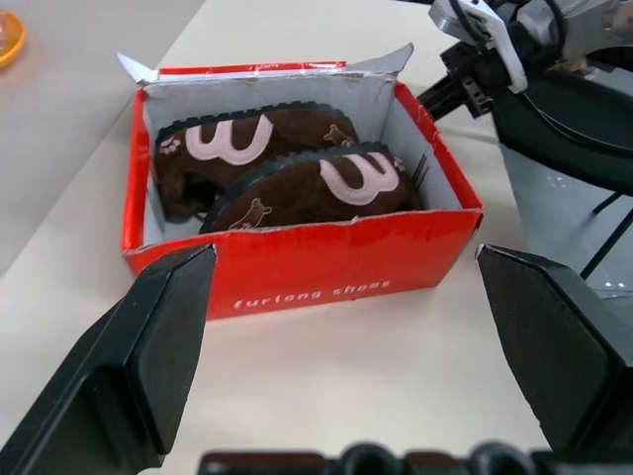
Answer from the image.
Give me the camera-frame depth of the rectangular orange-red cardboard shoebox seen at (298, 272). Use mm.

Estimated at 217 millimeters.

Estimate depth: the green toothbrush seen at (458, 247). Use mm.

There isn't a green toothbrush in this view.

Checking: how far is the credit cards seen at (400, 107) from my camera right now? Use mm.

I can't tell, because I don't see any credit cards.

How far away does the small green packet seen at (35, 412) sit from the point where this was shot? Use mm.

I can't find the small green packet in this picture.

